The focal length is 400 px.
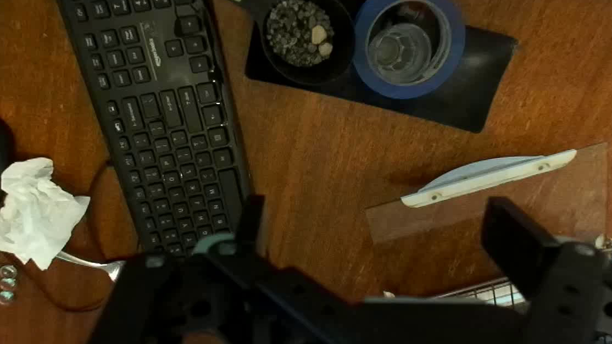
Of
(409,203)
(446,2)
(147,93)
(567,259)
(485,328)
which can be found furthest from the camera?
(409,203)

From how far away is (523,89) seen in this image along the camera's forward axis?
1.472ft

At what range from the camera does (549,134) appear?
472mm

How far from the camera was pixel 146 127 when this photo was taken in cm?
41.4

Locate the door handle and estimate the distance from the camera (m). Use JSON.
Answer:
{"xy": [490, 179], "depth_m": 0.447}

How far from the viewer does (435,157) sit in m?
0.473

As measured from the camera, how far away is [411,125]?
1.499ft

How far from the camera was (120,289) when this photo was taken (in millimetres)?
96

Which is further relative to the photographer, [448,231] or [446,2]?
[448,231]

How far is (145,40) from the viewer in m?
0.387

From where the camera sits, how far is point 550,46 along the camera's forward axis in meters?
0.434

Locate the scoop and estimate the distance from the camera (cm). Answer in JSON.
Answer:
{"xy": [343, 39], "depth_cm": 39.5}

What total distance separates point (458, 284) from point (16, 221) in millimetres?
539

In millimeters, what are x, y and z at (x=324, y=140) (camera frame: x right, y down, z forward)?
(21, -35, 456)

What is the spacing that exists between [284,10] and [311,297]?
0.343m

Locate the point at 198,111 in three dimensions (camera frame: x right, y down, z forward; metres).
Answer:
(-0.112, -0.063, 0.417)

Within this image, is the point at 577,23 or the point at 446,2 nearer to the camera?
the point at 446,2

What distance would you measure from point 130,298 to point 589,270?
11.5 centimetres

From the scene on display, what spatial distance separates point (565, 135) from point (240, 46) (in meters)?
0.383

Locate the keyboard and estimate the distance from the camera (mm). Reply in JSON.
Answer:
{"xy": [162, 123], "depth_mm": 415}
